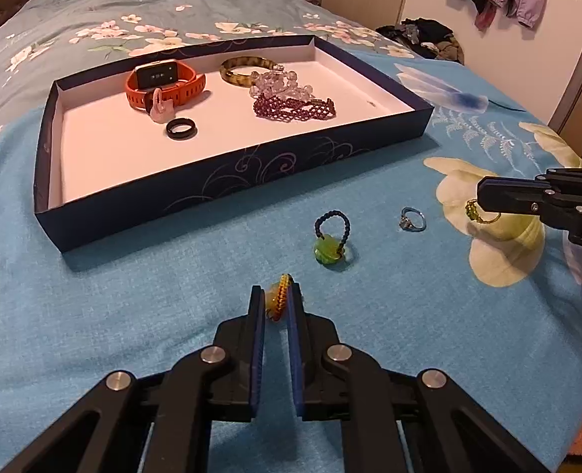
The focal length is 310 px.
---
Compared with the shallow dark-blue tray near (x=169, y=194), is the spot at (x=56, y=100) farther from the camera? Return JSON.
{"result": true}
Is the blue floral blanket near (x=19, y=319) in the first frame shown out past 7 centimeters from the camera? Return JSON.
{"result": true}
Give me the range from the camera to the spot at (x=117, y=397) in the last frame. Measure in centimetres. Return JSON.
{"result_cm": 6.0}
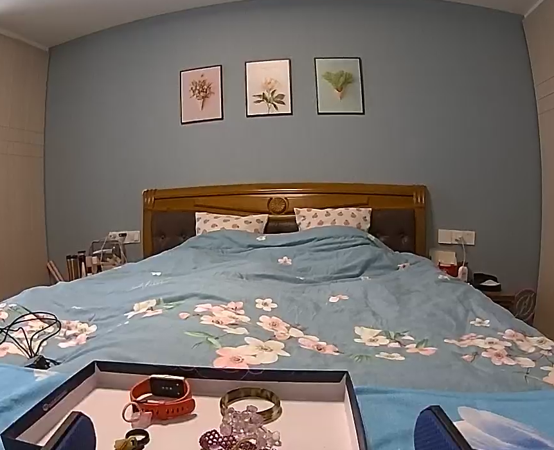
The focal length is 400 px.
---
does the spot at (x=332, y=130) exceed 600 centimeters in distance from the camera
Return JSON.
{"result": false}
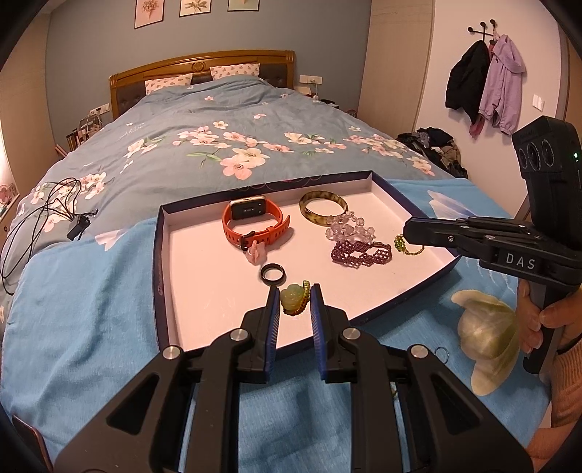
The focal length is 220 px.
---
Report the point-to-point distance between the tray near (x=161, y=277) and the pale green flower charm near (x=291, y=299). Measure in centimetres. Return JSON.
{"result_cm": 11.9}
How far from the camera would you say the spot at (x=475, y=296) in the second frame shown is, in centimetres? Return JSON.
{"result_cm": 122.2}
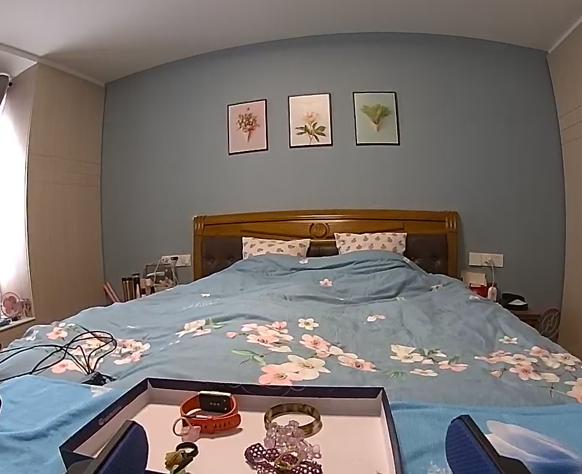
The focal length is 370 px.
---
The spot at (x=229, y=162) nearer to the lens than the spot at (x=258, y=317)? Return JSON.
{"result": false}
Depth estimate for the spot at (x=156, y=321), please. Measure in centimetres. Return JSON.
{"result_cm": 117.3}
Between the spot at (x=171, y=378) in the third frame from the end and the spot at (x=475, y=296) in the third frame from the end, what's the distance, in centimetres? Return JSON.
{"result_cm": 115.5}
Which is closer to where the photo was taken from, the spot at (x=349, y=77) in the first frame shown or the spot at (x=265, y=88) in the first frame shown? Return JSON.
{"result": "spot at (x=265, y=88) in the first frame shown"}
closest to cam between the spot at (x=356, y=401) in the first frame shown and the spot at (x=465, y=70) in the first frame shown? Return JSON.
{"result": "spot at (x=356, y=401) in the first frame shown"}
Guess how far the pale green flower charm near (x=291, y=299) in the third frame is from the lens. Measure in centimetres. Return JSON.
{"result_cm": 12.1}
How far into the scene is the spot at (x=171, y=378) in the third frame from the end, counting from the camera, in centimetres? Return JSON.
{"result_cm": 38.7}
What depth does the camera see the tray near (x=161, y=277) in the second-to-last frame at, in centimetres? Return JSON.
{"result_cm": 16.3}
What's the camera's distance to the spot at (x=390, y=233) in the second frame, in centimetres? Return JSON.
{"result_cm": 225.7}
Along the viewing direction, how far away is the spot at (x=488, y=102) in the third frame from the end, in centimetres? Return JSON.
{"result_cm": 227.5}
